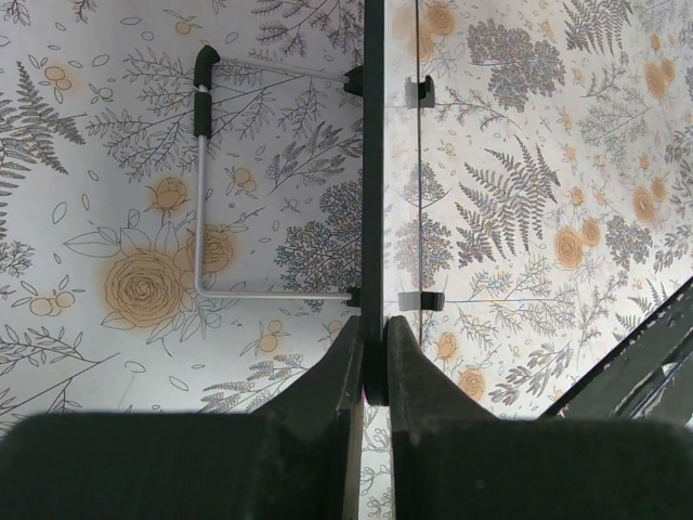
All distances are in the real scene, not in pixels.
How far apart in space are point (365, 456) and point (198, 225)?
18.5cm

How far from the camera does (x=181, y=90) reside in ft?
0.96

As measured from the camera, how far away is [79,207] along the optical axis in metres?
0.26

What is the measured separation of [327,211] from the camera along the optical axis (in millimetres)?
324

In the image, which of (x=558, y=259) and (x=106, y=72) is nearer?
(x=106, y=72)

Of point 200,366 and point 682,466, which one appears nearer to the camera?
point 682,466

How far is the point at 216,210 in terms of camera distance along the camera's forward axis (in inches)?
11.50

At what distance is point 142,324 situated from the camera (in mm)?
267

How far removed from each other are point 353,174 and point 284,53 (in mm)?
95

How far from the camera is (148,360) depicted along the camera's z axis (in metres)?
0.27

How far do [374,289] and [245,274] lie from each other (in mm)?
188

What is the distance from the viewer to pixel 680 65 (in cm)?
57.6

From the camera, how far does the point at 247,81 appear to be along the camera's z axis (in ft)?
1.02

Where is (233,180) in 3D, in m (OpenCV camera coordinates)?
(-0.070, -0.050, 0.299)

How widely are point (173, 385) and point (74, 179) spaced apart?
0.12 meters

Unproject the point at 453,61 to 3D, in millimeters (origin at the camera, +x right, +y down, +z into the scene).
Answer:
(92, -171, 396)

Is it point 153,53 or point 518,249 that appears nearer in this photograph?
point 153,53
